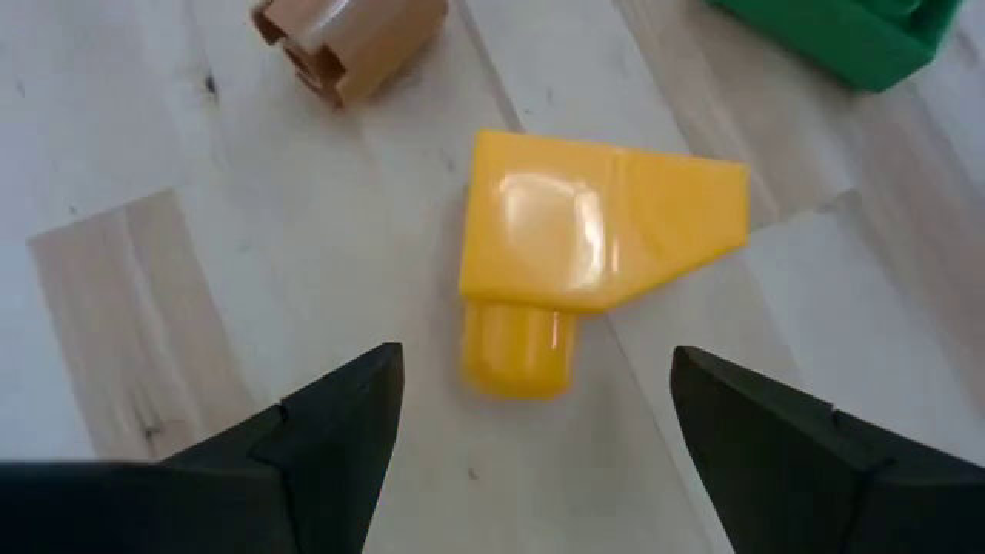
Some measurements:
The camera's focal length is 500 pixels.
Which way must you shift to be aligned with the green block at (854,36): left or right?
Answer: Right.
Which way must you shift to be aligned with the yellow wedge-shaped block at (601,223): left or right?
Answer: Right.
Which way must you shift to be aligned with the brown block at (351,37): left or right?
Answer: Left.
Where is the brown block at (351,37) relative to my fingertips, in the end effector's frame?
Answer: Left 1.8 inches; up 2.7 inches; forward 1.4 inches.
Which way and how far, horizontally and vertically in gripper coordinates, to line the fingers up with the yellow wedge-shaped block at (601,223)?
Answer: Right 0.5 inches; up 1.1 inches.
